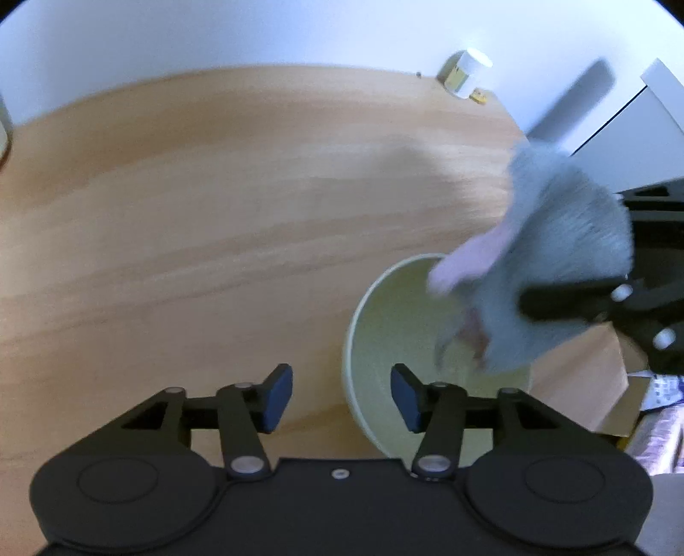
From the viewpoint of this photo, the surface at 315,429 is 19 cm away.
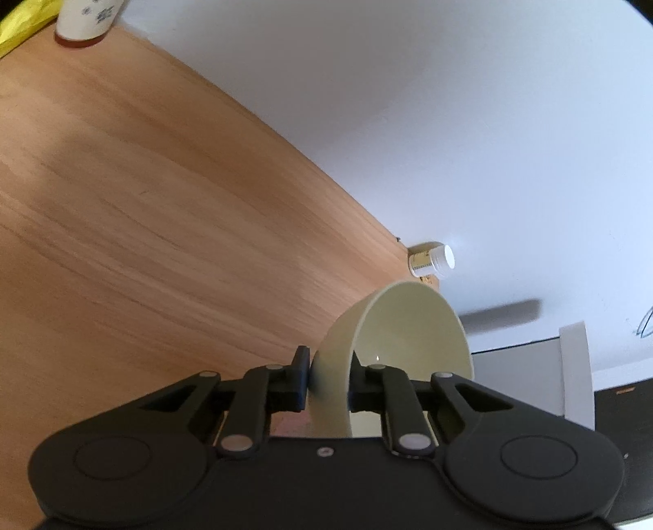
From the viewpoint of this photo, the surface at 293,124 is 32 cm away.
